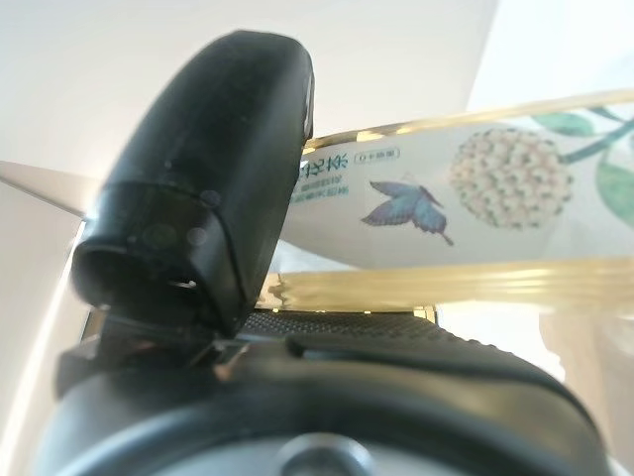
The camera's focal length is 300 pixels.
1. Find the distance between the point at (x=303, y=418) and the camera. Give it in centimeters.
Approx. 4.3 centimetres
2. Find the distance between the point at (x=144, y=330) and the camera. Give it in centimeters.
Approx. 5.4 centimetres
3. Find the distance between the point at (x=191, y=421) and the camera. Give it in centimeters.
Approx. 4.3 centimetres
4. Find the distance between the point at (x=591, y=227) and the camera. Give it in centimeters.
Approx. 7.2 centimetres
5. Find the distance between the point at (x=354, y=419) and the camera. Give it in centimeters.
Approx. 4.2 centimetres
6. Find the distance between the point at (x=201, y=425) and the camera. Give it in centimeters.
Approx. 4.3 centimetres
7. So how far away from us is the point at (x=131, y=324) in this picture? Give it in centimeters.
Approx. 5.4 centimetres
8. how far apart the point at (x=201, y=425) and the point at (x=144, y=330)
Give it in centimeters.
Approx. 2.1 centimetres
